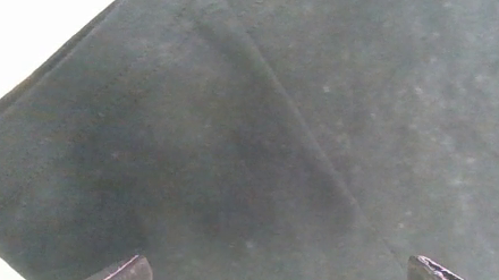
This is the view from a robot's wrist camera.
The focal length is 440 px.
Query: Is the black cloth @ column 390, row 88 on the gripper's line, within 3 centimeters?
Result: nope
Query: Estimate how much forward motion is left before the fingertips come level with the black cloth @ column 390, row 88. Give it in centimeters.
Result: 6.1 centimeters more.
